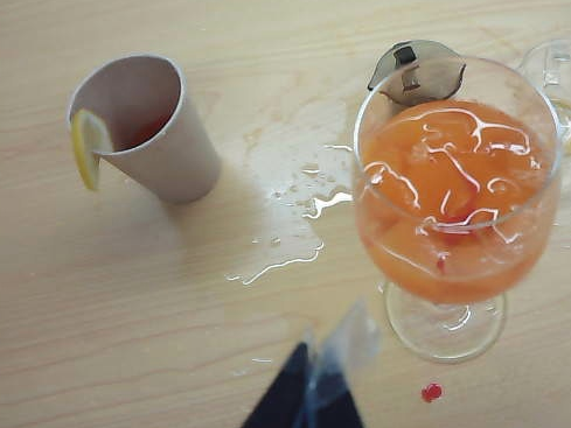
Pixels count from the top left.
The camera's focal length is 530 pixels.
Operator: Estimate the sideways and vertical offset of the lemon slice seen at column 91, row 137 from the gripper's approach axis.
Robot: 150mm to the left, then 61mm down
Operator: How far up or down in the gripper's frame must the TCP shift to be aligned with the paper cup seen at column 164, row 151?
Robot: 78mm down
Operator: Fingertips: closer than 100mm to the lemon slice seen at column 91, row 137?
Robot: no
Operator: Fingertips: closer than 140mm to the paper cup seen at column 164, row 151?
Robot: no
